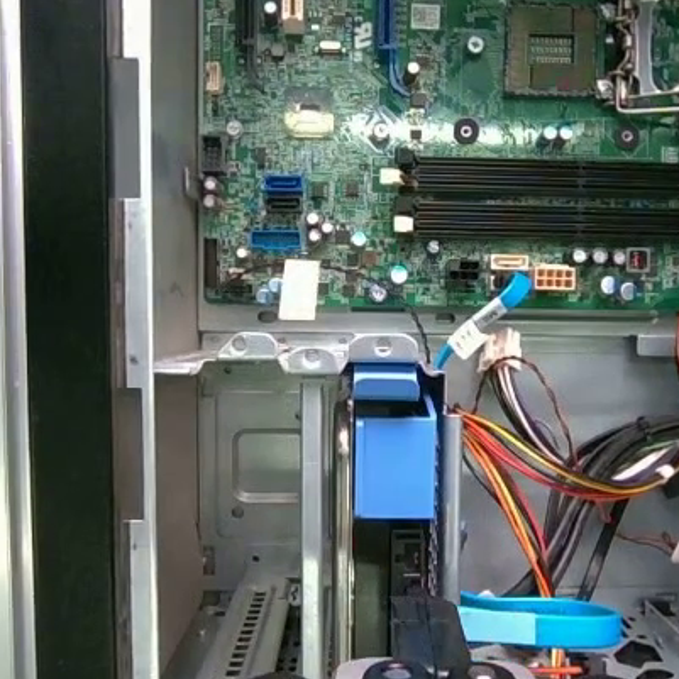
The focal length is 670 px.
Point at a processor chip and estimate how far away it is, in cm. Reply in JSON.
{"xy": [551, 38], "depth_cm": 30.3}
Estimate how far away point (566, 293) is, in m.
0.31
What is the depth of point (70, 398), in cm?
15.2
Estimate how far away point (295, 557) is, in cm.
32.8
